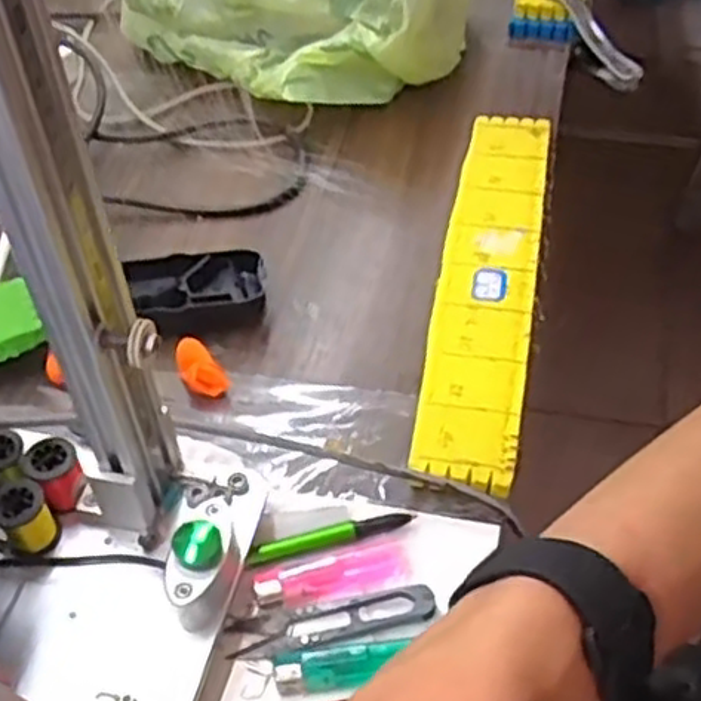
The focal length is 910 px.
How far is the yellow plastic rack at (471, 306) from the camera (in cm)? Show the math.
Edge pixels: (515, 118), (459, 482)
Actual span: about 24.0 cm
Span in the image = sqrt((515 - 459)^2 + (482 - 118)^2) = 368 px
Depth = focal length * actual span / span in the image = 910 * 24.0 / 368 = 59.3 cm
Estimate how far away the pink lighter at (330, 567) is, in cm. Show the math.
Edge pixels: (253, 597), (407, 556)
Actual span: about 8.1 cm
Span in the image = sqrt((407 - 253)^2 + (597 - 556)^2) = 159 px
Depth = focal length * actual span / span in the image = 910 * 8.1 / 159 = 46.4 cm
